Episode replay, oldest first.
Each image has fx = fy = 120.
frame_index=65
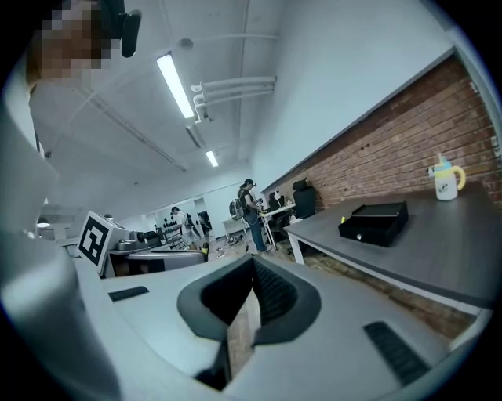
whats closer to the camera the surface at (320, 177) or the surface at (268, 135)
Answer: Pretty sure it's the surface at (320, 177).
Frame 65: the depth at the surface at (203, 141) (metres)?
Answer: That's 2.53 metres.
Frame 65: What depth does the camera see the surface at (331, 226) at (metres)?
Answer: About 0.63 metres.
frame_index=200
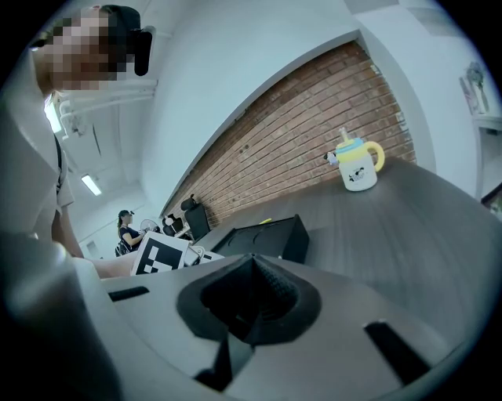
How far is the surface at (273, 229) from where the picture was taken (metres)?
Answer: Roughly 0.28 metres from the viewpoint.
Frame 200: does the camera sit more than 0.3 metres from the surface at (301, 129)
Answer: yes
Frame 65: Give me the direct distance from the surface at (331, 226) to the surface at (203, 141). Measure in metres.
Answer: I get 2.92 metres.
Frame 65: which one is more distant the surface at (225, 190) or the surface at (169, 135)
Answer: It's the surface at (225, 190).
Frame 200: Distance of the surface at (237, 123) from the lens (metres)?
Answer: 0.85 metres from the camera.
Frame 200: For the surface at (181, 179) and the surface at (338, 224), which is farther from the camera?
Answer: I think the surface at (181, 179).
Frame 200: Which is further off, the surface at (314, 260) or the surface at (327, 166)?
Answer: The surface at (327, 166) is farther.
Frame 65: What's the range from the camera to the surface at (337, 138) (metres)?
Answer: Around 1.06 metres.
